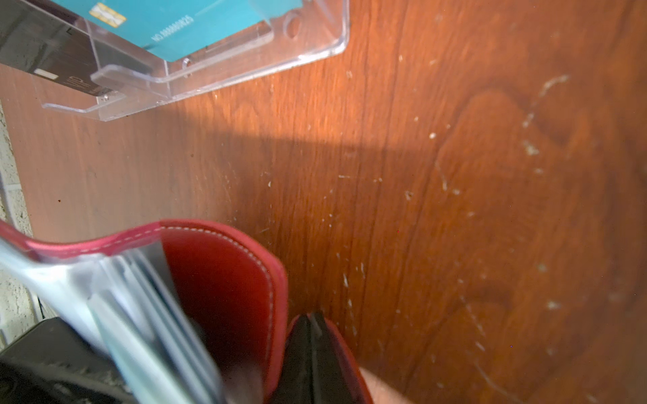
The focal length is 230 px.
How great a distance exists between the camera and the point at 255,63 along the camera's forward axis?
88 millimetres

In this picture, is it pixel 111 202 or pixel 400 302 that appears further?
pixel 111 202

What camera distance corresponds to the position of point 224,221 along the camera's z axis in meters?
0.12

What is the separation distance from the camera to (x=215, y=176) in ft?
0.38

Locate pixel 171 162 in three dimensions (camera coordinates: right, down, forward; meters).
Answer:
(-0.081, -0.019, 0.133)

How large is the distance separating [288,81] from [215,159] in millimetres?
53

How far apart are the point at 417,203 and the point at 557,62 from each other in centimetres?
4.1

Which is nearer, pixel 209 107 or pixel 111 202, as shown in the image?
pixel 209 107

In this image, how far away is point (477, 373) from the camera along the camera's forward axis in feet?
0.22

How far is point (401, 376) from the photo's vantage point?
8.0 centimetres

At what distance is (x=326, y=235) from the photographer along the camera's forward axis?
0.284ft

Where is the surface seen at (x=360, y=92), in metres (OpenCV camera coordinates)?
(0.015, -0.031, 0.071)

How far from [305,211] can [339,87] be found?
0.04 metres

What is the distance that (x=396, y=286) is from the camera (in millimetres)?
76

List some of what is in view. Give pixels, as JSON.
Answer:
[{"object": "red card holder", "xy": [224, 279]}]

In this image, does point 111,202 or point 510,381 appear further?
point 111,202

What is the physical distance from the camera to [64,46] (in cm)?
10.8

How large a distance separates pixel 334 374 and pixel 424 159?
6.2cm
